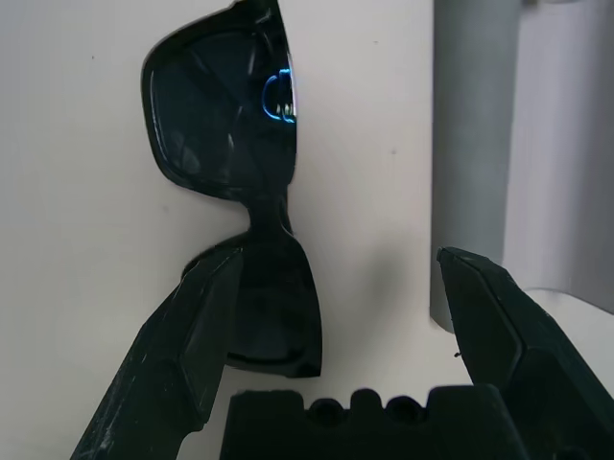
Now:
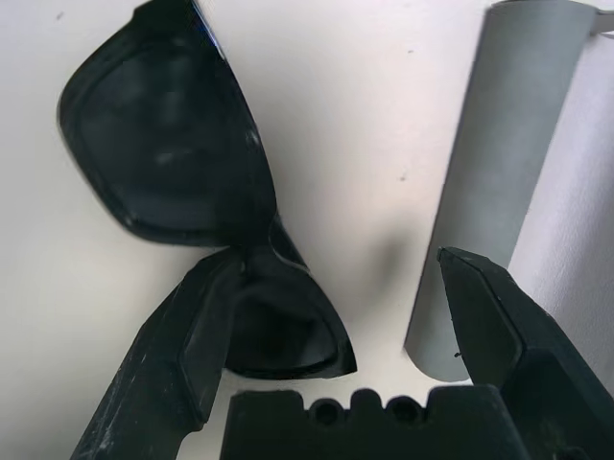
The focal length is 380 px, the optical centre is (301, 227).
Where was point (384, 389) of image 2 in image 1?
[420, 365]
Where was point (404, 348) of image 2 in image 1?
[431, 318]
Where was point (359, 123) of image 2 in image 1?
[343, 104]
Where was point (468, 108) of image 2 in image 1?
[438, 78]
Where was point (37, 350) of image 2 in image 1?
[91, 347]
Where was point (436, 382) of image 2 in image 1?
hidden
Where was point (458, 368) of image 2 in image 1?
hidden
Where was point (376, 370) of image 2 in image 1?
[408, 345]
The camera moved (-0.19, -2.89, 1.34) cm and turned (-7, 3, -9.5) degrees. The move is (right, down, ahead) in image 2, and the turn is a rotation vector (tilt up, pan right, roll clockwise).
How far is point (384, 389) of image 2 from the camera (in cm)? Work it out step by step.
In image 1: (420, 365)
Lens distortion: small
Corrected for the turn = (420, 365) rotated by (7, -3, 9.5) degrees = (375, 328)
Disparity in y = 328 - 389 = -61 px
Pixels from centre = 328 - 227 = 101 px
Depth = (focal length * move down - pixels from centre * move ahead) / disparity = (380 * (-2.89) - 101 * 1.34) / (-61) = (-1098.2 - 135.34) / (-61) = -1233.54 / (-61) = 20.2 cm
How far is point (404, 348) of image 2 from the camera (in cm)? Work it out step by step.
In image 1: (431, 318)
Lens distortion: small
Corrected for the turn = (431, 318) rotated by (7, -3, 9.5) degrees = (394, 287)
Disparity in y = 287 - 348 = -61 px
Pixels from centre = 287 - 227 = 60 px
Depth = (focal length * move down - pixels from centre * move ahead) / disparity = (380 * (-2.89) - 60 * 1.34) / (-61) = (-1098.2 - 80.4) / (-61) = -1178.6 / (-61) = 19.3 cm
